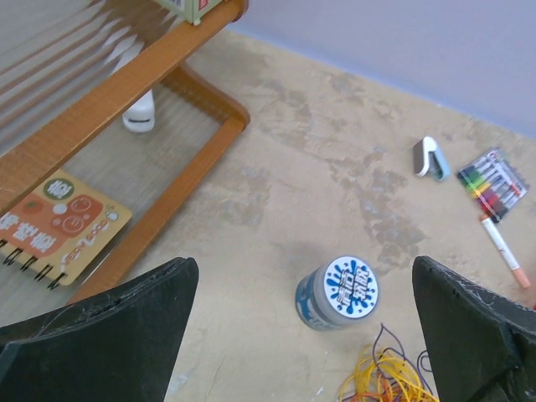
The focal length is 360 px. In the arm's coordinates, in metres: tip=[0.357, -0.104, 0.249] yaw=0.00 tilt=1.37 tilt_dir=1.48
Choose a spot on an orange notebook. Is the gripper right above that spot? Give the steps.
Orange notebook: pixel (48, 236)
Spot straight below the gripper: (210, 345)
Offset right in the image ~ -0.146 m
Offset up in the image ~ 0.069 m
Image right, in the arm's axes = (cos(yaw), sin(yaw)) = (cos(0.00), sin(0.00)) = (1.000, 0.000)
Image up, in the arm's axes = (-sin(yaw), cos(yaw)) = (0.000, 1.000)
Move = offset right * image right + offset up * image up = -0.146 * (1.000, 0.000) + 0.069 * (0.000, 1.000) = (-0.146, 0.069) m
New position = tip + move = (0.357, -0.104) + (-0.146, 0.069) = (0.211, -0.035) m
Distance to move = sqrt((-0.146)**2 + 0.069**2) = 0.161 m
Lined up (within 0.02 m)? 0.161 >= 0.02, so no
